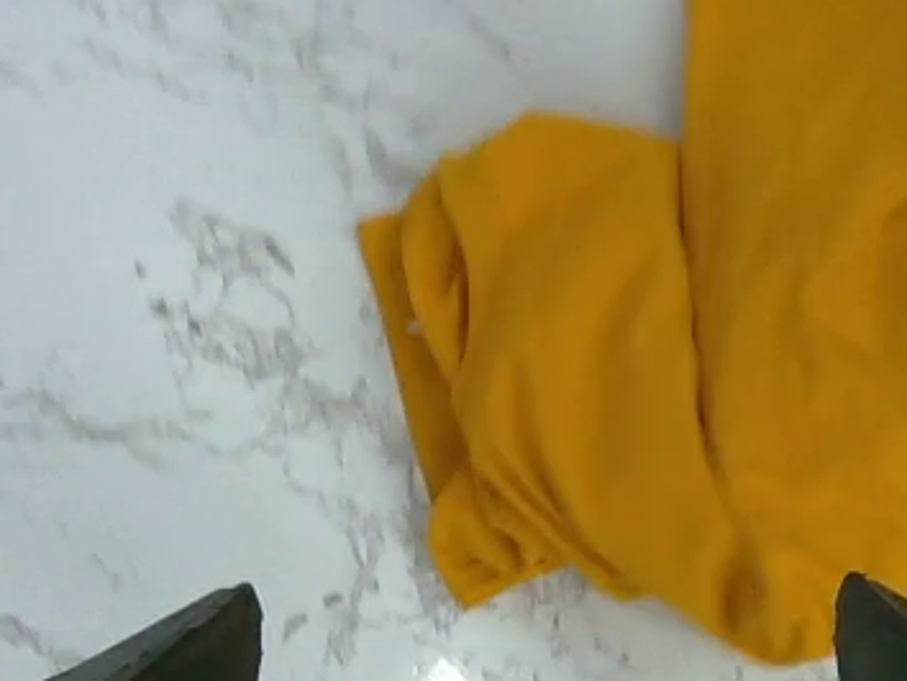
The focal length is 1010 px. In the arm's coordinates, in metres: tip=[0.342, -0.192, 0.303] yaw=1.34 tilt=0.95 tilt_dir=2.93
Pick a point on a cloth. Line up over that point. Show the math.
Cloth: pixel (764, 357)
Spot straight below the gripper: (571, 568)
Offset right in the picture ≈ 0.075 m
Offset up in the picture ≈ 0.080 m
Picture right, in the arm's axes = (cos(yaw), sin(yaw)) = (cos(1.34), sin(1.34)) = (0.229, 0.973)
Picture up, in the arm's axes = (-sin(yaw), cos(yaw)) = (-0.973, 0.229)
Move = offset right × picture right + offset up × picture up = 0.075 × (0.229, 0.973) + 0.080 × (-0.973, 0.229) = (-0.061, 0.091) m
Goal = tip + move = (0.342, -0.192) + (-0.061, 0.091) = (0.281, -0.101) m
Length of the move = √((-0.061)² + 0.091²) = 0.110 m
Already lined up (within 0.02 m)? 0.110 ≥ 0.02, so no
